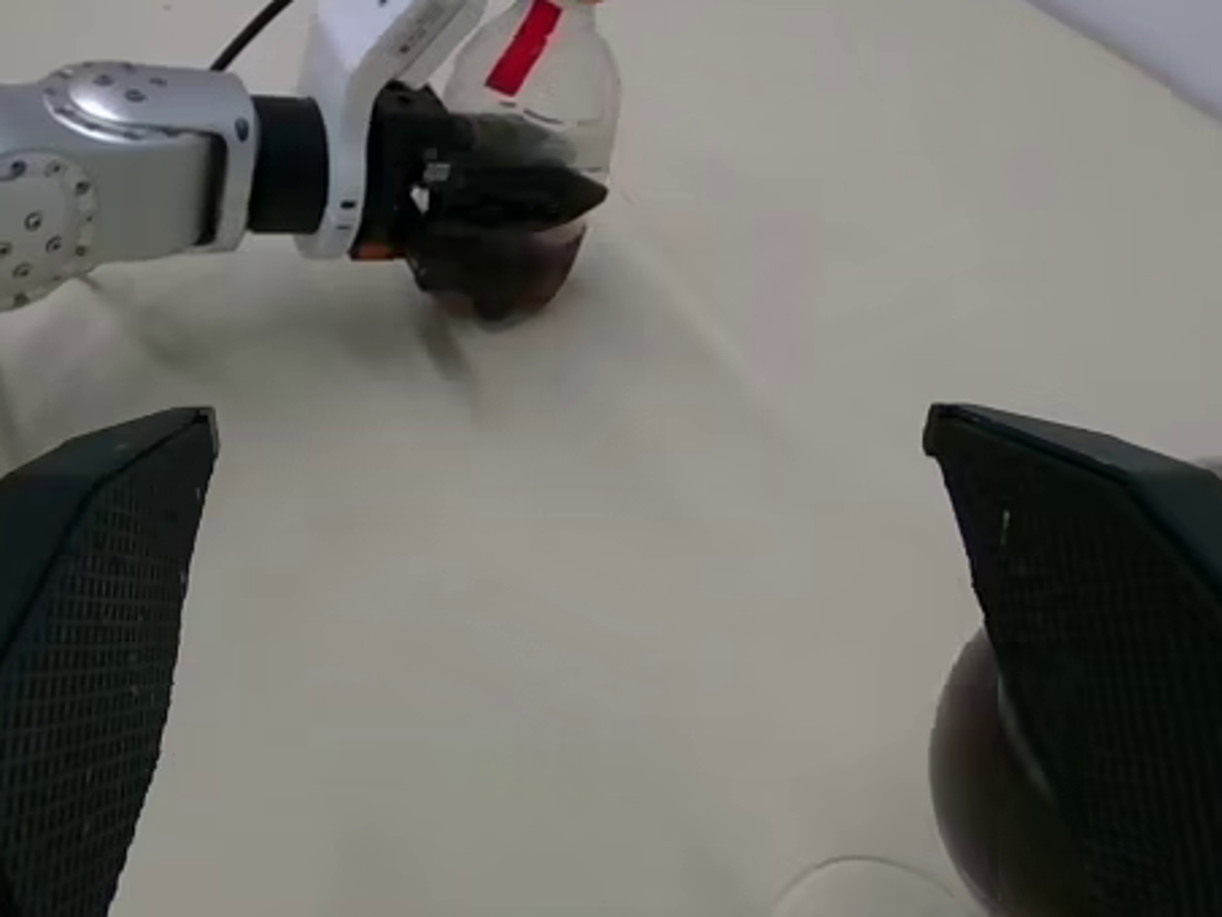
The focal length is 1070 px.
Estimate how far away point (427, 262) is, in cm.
39.7
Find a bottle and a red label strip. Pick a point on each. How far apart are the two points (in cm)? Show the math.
Bottle: pixel (532, 128), depth ≈ 38.2 cm
Red label strip: pixel (527, 47), depth ≈ 37.5 cm
Gap across the image ≈ 2.7 cm
Depth gap = 38.2 - 37.5 = 0.7 cm
Total distance = √(gap across the image² + depth gap²) = √(2.7² + 0.7²) = 2.8 cm
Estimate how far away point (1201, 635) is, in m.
0.067
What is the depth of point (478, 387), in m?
0.405
